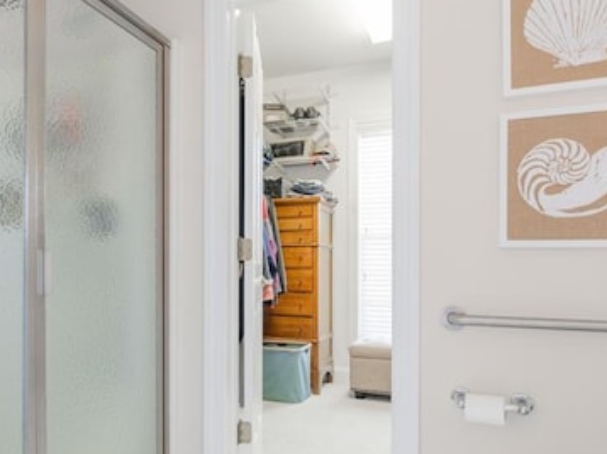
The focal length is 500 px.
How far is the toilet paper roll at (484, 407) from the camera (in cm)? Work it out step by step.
Edge pixels: (463, 409), (505, 409)
True size ≈ 12.4 cm
Size in the image = 505 − 463 = 42 px
Distance from the camera = focal length × true size ÷ size in the image = 500 × 12.4 ÷ 42 = 147.6 cm
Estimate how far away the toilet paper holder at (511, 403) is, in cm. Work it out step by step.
Edge pixels: (451, 399), (534, 406)
True size ≈ 24.6 cm
Size in the image = √((534 − 451)² + (406 − 399)²) = 83 px
Distance from the camera = focal length × true size ÷ size in the image = 500 × 24.6 ÷ 83 = 148.2 cm
